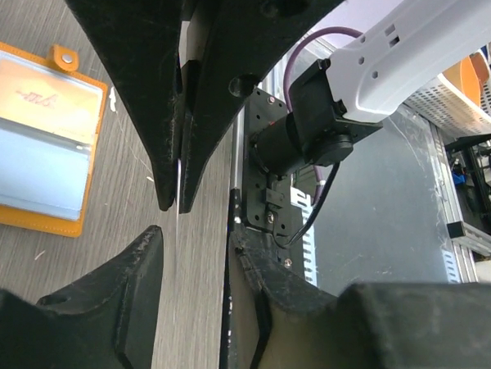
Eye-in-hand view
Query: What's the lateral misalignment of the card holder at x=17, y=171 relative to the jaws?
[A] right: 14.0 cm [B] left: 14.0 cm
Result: [B] left: 14.0 cm
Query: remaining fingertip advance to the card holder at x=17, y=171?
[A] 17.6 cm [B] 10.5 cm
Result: [B] 10.5 cm
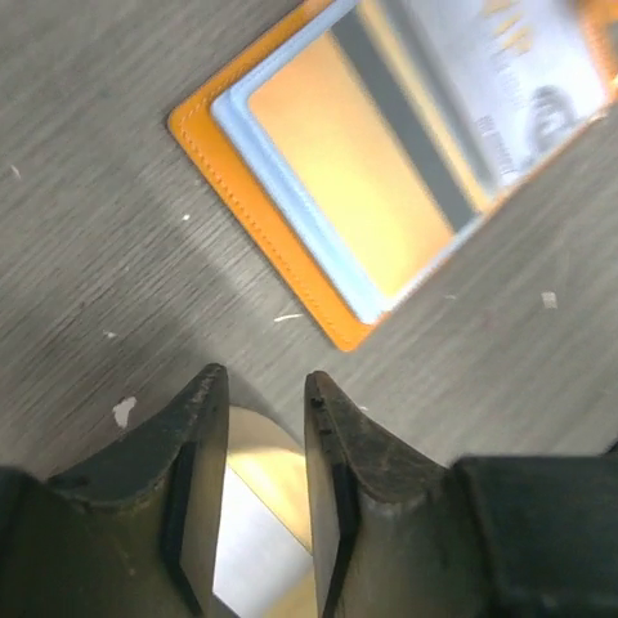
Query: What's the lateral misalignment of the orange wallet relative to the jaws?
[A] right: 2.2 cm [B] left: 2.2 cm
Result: [B] left: 2.2 cm
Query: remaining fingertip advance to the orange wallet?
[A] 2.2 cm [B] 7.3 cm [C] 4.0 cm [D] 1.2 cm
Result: [B] 7.3 cm
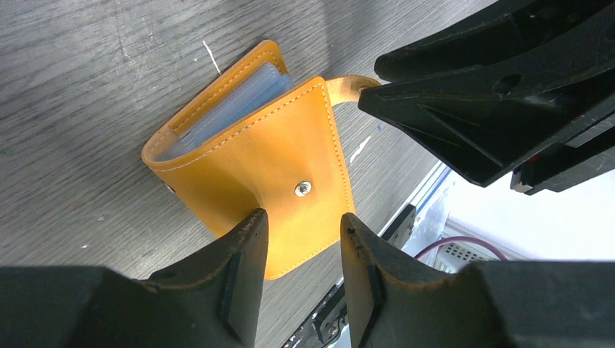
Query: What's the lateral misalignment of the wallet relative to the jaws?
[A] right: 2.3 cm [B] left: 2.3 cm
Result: [B] left: 2.3 cm
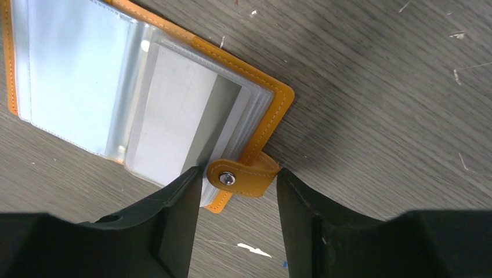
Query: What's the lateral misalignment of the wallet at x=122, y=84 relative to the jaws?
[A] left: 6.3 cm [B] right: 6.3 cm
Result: [A] left: 6.3 cm
